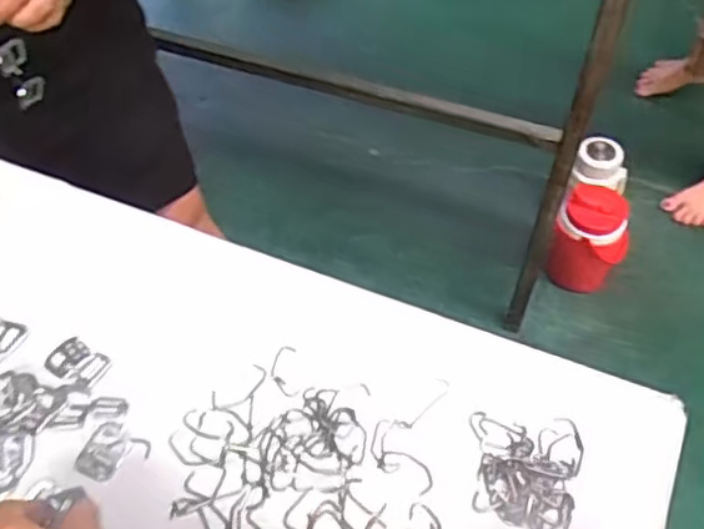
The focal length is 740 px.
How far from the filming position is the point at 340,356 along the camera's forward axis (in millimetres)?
508

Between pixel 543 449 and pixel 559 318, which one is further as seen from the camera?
pixel 559 318

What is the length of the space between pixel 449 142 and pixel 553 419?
1275mm

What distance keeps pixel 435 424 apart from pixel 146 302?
0.745 ft

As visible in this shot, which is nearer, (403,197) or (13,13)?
(13,13)

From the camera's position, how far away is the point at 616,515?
438 millimetres

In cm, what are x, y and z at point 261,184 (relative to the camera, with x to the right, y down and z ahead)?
(-19.9, -17.7, 162.1)

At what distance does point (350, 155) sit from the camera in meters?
1.731

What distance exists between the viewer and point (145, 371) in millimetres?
506

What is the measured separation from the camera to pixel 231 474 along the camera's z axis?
0.460 meters

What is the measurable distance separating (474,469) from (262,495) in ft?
0.431

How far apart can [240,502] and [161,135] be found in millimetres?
722

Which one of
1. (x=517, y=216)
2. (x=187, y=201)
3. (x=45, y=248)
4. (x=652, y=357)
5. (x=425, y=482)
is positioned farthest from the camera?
(x=517, y=216)

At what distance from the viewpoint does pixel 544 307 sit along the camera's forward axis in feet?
4.737

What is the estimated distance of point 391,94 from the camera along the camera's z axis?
1340mm

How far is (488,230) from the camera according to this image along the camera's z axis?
1.626 meters

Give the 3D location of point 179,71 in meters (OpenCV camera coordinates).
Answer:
(-0.391, -0.436, 1.670)

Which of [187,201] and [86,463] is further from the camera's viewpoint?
[187,201]

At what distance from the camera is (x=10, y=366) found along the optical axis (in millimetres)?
502

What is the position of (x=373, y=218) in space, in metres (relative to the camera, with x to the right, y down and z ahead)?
(0.049, -0.103, 1.662)

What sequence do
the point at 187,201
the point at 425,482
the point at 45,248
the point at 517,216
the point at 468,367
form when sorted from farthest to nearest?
the point at 517,216
the point at 187,201
the point at 45,248
the point at 468,367
the point at 425,482

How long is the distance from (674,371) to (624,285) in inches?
7.52

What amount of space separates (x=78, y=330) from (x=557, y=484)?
340mm
